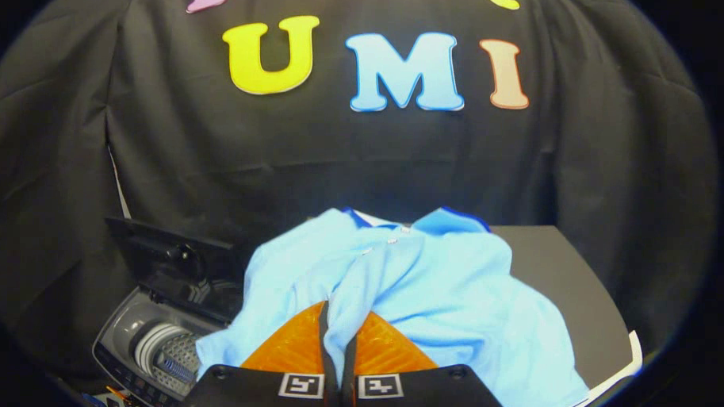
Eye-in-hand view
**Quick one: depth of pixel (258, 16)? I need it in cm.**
59.1

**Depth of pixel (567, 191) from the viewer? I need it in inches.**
27.0

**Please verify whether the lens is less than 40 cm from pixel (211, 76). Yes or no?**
no

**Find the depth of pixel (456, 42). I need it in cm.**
63.9

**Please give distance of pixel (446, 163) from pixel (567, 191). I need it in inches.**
18.2

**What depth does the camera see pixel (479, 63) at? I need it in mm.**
666

